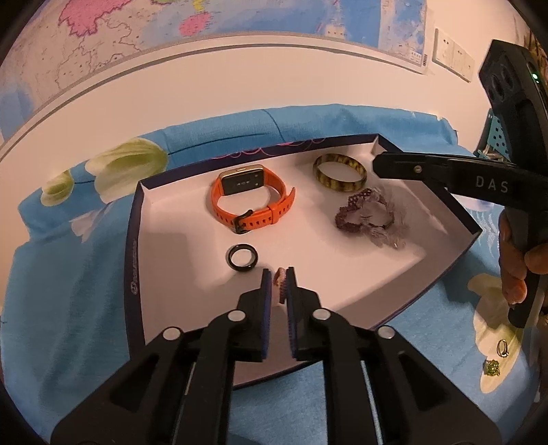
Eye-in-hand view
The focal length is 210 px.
Is the point at column 388, row 66 nearer than 100 millimetres to the camera or not? no
Is the point at column 272, row 218 nearer than 410 millimetres to the camera or not? yes
Is the point at column 358, row 182 nearer than 80 millimetres to the camera or not? no
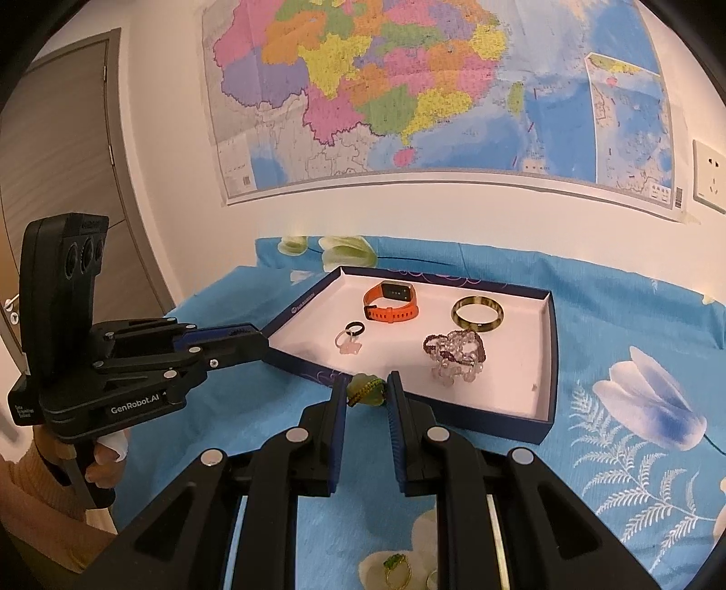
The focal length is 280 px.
Is the point at column 275, row 98 nearer than 230 millimetres to the camera or not? no
Is the point at column 525, row 210 nearer than 200 millimetres to the camera or not? no
Is the point at column 267, row 376 nearer than 100 millimetres to the camera or not? no
